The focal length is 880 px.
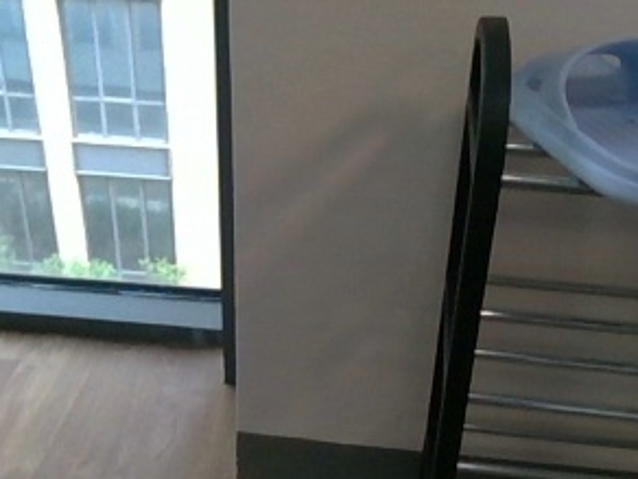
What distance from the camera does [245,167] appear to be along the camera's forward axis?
734 millimetres

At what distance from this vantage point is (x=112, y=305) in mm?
1349

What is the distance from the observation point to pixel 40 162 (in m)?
1.378

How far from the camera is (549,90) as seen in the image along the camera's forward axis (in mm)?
545

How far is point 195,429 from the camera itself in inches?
41.75

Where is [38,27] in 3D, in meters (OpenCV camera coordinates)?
(-0.403, -0.302, 1.281)

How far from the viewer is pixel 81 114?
133.7 cm

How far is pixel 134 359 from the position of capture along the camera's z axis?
1.200 m

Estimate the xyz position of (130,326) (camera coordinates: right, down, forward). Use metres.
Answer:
(-0.284, 0.132, 1.301)

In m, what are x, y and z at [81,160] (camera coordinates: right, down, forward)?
(-0.369, -0.120, 1.369)

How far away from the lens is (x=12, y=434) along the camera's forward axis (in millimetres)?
1046

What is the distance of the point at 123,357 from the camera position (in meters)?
1.205
